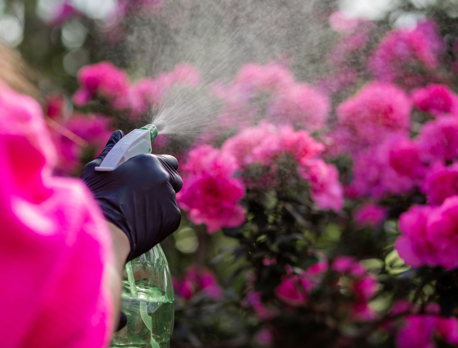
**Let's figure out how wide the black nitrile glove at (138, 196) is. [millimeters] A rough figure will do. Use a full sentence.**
For the black nitrile glove at (138, 196), the width is 107 mm.

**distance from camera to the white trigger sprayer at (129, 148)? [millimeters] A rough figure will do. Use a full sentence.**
The camera sees the white trigger sprayer at (129, 148) at a depth of 618 mm.

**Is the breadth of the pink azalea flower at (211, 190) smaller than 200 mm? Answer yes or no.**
Yes

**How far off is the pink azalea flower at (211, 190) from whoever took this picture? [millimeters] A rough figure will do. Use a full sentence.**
Looking through the camera, the pink azalea flower at (211, 190) is about 867 mm away.

